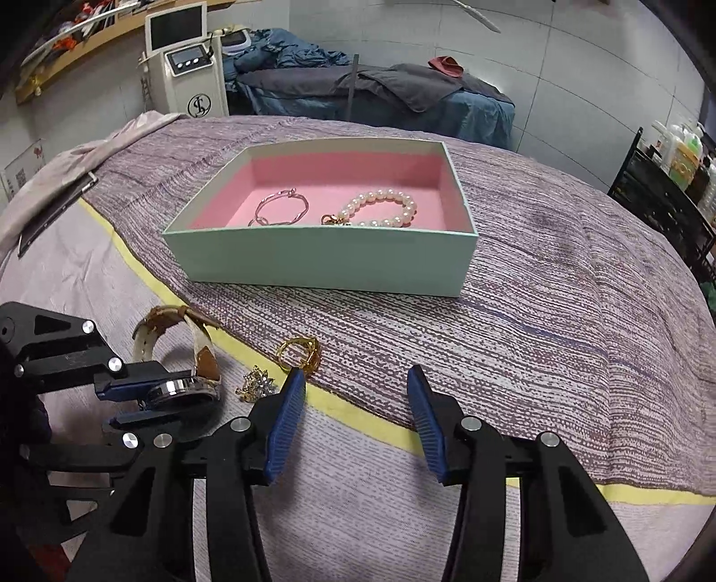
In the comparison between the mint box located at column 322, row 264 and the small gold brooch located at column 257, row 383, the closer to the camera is the small gold brooch.
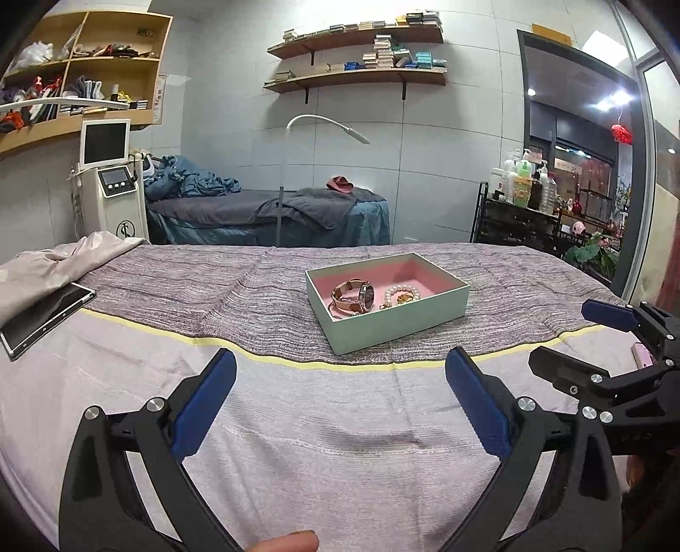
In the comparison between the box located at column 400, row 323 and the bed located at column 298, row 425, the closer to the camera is the bed.
